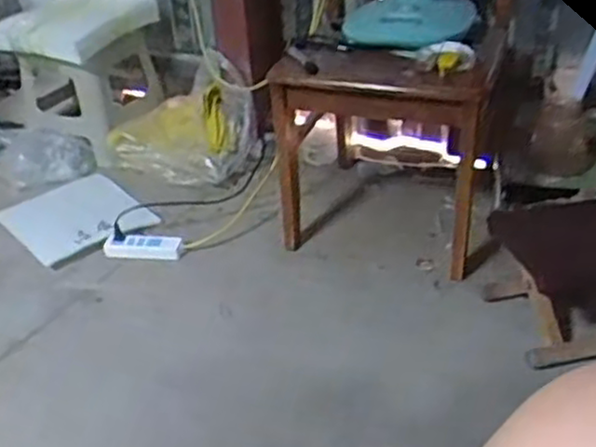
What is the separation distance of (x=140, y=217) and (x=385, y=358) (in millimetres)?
724

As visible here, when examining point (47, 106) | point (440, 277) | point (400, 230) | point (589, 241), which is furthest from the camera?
point (47, 106)

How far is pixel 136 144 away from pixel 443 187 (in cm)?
91.3

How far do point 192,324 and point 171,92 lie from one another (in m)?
1.064

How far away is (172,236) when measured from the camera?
179.3cm

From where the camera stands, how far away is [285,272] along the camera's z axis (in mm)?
1715

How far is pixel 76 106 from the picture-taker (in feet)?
7.594

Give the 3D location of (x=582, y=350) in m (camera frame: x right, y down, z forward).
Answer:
(0.506, 0.227, 1.348)

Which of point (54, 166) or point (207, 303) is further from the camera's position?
point (54, 166)

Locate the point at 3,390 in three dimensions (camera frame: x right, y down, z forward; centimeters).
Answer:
(-56.3, 32.0, 139.8)

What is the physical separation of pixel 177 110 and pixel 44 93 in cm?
48.6

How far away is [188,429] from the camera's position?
136.2 centimetres

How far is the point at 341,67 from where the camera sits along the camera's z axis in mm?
1465

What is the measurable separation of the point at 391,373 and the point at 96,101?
1350 mm

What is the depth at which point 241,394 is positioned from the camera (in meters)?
1.418

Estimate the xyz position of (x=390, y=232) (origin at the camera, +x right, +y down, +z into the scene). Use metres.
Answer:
(0.221, 0.021, 1.791)

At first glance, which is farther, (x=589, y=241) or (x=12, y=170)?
(x=12, y=170)

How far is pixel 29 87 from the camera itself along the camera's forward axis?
2.553m

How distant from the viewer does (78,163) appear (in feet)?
7.096

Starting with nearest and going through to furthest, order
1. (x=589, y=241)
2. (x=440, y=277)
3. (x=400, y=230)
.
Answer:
1. (x=589, y=241)
2. (x=440, y=277)
3. (x=400, y=230)

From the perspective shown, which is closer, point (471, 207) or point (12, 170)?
point (471, 207)

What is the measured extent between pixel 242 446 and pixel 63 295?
0.577m

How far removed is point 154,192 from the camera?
2022 mm
